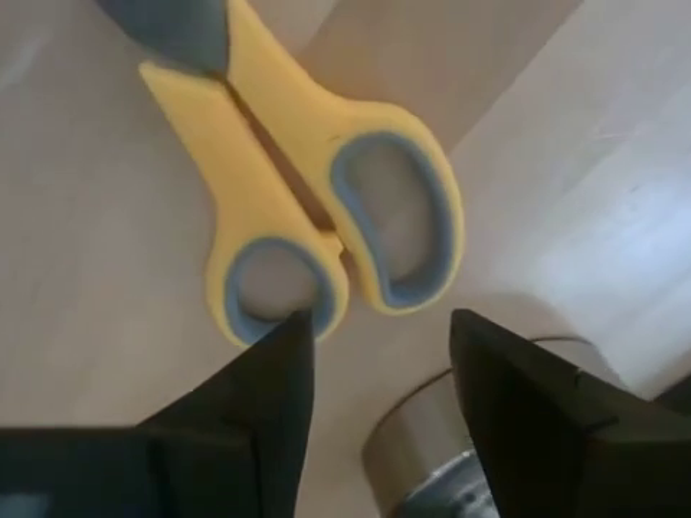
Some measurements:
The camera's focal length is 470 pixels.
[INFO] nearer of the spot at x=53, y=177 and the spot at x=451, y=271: The spot at x=53, y=177.
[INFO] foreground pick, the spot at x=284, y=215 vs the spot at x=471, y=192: The spot at x=284, y=215.
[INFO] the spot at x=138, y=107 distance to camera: 3 inches.
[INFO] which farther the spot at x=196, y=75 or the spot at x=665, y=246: The spot at x=665, y=246.
